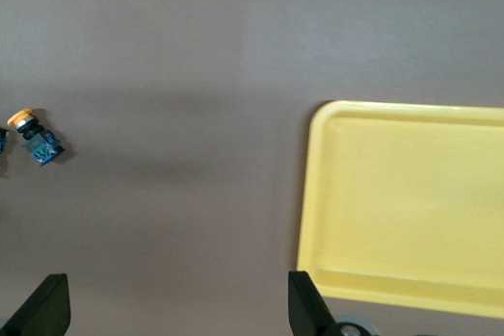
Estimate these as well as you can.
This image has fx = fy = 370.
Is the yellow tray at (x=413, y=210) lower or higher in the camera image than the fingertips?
The yellow tray at (x=413, y=210) is higher in the camera image.

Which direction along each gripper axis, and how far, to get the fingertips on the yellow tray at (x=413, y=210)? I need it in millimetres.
Go 289 millimetres right, 65 millimetres down and 313 millimetres forward.

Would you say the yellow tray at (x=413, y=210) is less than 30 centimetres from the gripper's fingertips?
no

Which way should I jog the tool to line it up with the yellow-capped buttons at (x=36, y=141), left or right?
I'm going with left.

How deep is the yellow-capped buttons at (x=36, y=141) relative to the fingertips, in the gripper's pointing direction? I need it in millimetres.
Roughly 366 millimetres.

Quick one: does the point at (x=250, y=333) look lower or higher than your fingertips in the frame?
In the frame, the point at (x=250, y=333) appears lower than the fingertips.

